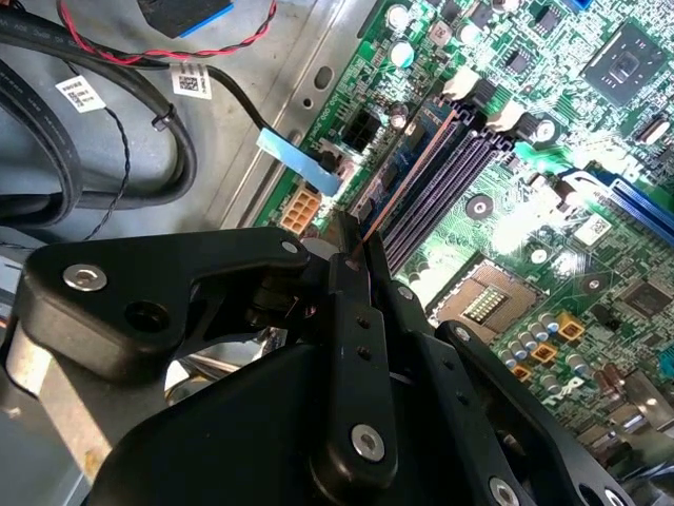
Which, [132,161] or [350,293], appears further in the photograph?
[132,161]

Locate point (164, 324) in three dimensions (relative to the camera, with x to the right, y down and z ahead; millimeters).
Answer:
(-29, 12, 69)

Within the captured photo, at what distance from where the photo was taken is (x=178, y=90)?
0.490ft

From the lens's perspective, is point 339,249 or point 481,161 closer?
point 339,249

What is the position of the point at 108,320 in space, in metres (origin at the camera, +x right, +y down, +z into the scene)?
(-0.035, 0.010, 0.063)

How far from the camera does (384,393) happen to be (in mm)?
73

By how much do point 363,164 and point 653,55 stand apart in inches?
4.45

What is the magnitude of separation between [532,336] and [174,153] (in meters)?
0.197

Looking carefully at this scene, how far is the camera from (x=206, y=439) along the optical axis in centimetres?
5.9

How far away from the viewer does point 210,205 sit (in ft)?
0.651

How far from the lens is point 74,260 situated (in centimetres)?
7.0

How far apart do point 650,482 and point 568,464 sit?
0.546 ft

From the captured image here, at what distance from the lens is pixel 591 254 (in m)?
0.194

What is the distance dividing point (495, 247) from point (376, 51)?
0.101 metres

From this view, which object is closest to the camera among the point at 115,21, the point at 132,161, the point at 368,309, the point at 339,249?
the point at 368,309

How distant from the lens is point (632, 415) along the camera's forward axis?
238 mm

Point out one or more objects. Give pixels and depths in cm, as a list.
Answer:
- ram (404, 180): 16.3 cm

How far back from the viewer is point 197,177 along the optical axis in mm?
192
